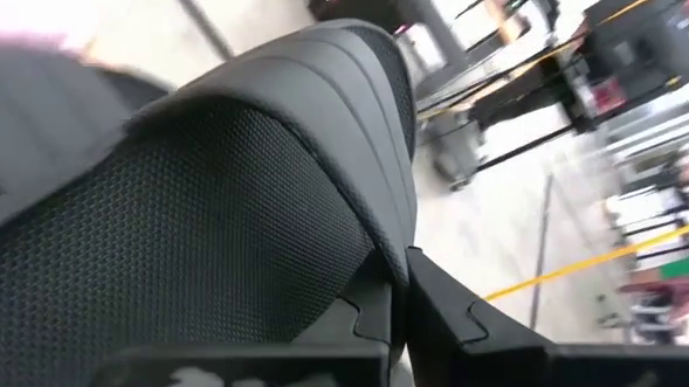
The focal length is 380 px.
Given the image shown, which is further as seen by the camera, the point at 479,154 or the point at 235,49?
the point at 479,154

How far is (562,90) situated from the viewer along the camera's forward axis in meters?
2.204

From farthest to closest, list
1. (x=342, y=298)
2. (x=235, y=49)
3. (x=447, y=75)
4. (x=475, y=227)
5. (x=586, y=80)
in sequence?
(x=475, y=227)
(x=447, y=75)
(x=586, y=80)
(x=235, y=49)
(x=342, y=298)

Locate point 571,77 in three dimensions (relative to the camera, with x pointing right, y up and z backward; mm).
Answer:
(1264, 645, -2058)

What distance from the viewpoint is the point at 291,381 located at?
0.116ft

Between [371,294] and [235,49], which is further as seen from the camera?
[235,49]

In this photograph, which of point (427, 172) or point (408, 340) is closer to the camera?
point (408, 340)

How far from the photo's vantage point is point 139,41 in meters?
1.432

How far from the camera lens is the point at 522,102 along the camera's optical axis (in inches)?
94.62

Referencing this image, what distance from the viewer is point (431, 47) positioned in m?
2.402

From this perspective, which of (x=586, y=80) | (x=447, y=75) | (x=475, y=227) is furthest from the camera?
(x=475, y=227)

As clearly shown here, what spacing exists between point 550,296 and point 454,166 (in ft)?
5.580

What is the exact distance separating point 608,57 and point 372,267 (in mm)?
2460

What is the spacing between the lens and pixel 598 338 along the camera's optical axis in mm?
3783

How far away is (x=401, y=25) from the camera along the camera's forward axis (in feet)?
6.765

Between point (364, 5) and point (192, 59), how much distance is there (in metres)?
1.046

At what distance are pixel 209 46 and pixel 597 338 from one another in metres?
4.379

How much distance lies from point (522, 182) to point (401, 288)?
4119mm

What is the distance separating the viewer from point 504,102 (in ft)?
8.099

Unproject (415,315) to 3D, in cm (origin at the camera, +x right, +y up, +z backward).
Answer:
(1.6, -2.7, -8.2)

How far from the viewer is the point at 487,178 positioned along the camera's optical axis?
3205 millimetres

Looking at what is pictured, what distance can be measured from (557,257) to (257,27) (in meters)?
3.426

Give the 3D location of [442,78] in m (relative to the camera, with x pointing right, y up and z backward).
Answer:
(0.633, 0.736, -2.420)
